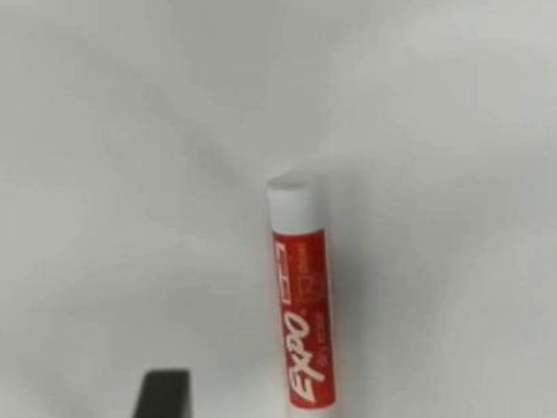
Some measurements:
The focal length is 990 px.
Question: camera to the marker located at (x=310, y=328) distance pls
Answer in centimeters.
Answer: 33.8

Question: Depth to the spot at (x=291, y=195), please. Answer in centimeters.
Answer: 33.0

Question: Depth of the spot at (x=60, y=374) from the viewer (centimeters)?
Answer: 35.3

Question: Tell me the distance from the viewpoint to the spot at (x=89, y=210). Answer in centimeters.
Answer: 33.4

Question: What is the distance between the camera and the spot at (x=246, y=130) (centimeters)?
Answer: 32.9

